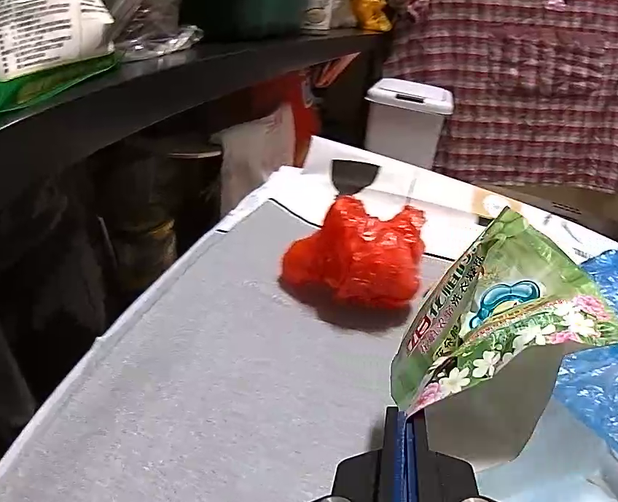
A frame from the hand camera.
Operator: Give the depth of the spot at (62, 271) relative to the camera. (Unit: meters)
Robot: 0.434 m
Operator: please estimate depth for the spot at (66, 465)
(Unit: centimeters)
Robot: 18.9 cm
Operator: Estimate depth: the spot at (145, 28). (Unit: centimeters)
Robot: 35.7 cm
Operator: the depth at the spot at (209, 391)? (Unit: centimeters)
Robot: 24.8 cm
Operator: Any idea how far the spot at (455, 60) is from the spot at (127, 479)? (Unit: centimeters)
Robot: 116.5 cm
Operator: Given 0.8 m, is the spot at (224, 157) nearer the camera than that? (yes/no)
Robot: yes
